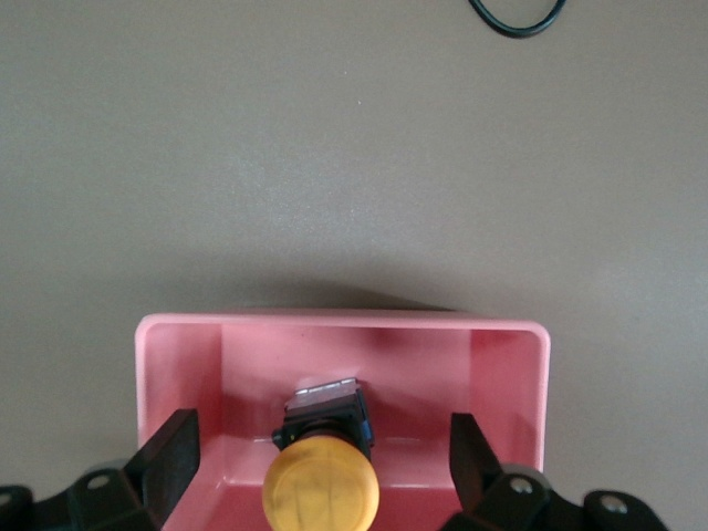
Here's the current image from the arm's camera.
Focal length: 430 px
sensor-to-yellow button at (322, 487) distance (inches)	5
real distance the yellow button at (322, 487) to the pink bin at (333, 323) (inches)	2
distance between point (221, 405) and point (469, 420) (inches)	5
